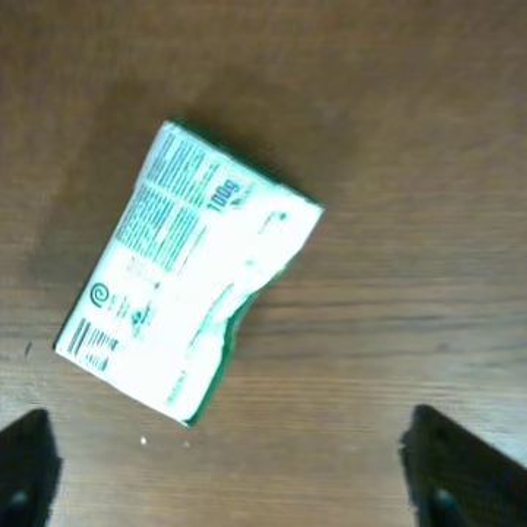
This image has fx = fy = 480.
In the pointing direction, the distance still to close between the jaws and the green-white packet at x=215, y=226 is 0.06 meters.
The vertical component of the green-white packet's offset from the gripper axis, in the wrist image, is 0.02 meters up.
